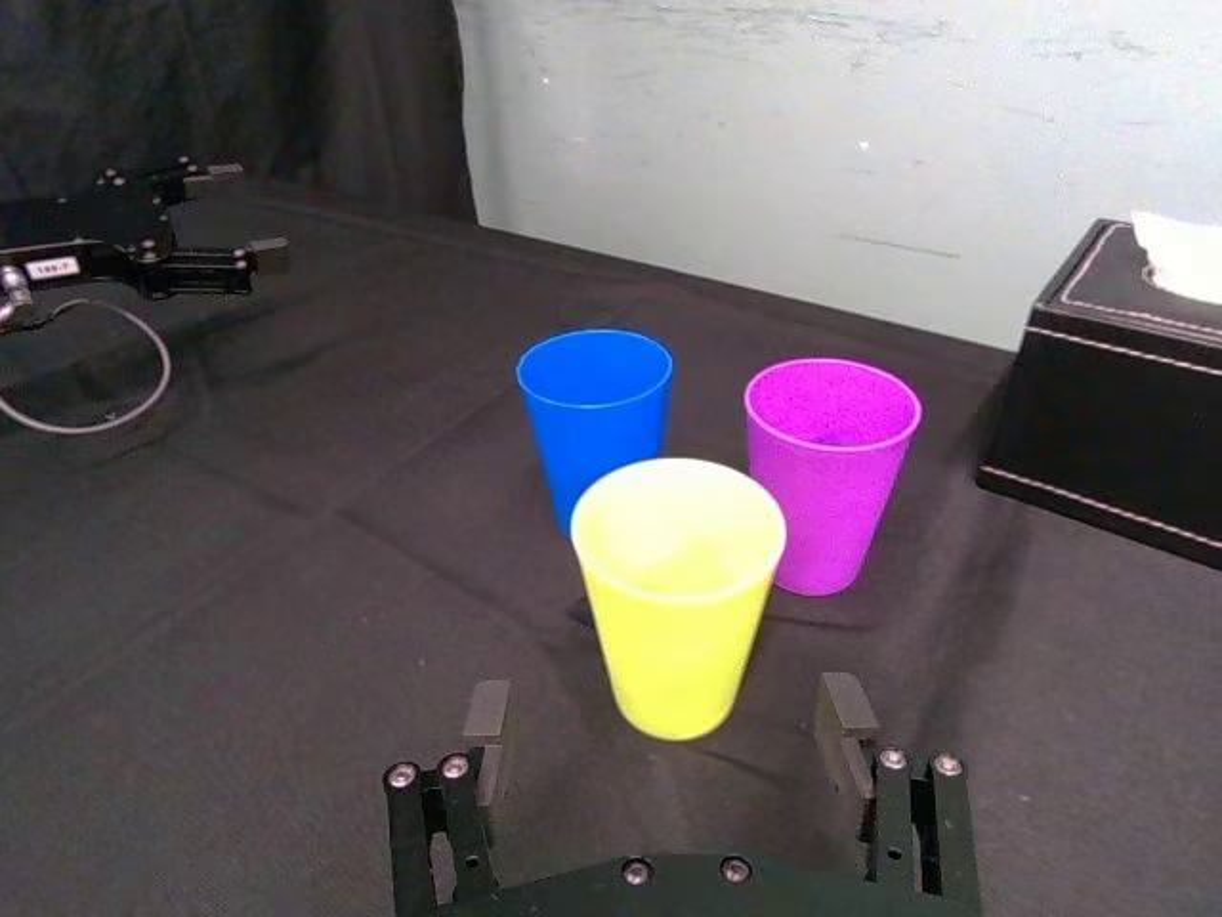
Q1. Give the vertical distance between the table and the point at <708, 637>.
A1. 63 millimetres.

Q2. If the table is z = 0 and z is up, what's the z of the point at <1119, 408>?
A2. 61 millimetres.

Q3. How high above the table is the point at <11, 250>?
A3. 110 millimetres.

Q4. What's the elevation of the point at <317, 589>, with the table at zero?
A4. 0 millimetres.

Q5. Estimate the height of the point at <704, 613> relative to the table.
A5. 75 millimetres.

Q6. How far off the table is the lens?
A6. 231 millimetres.

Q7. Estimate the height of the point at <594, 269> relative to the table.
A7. 0 millimetres.

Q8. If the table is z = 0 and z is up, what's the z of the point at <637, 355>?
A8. 72 millimetres.

